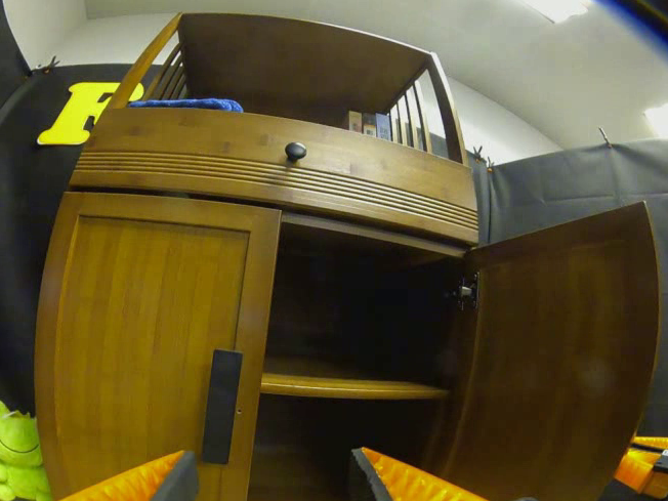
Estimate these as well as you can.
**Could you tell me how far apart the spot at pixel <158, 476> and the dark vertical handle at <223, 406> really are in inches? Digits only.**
9.5

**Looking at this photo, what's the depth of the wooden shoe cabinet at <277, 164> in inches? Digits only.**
16.1

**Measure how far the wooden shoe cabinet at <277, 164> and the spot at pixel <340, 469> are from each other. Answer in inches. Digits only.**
29.0

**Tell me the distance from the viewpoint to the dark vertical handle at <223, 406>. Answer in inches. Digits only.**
12.1

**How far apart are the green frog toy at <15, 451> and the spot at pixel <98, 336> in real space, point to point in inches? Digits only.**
14.3

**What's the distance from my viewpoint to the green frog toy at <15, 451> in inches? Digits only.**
9.5

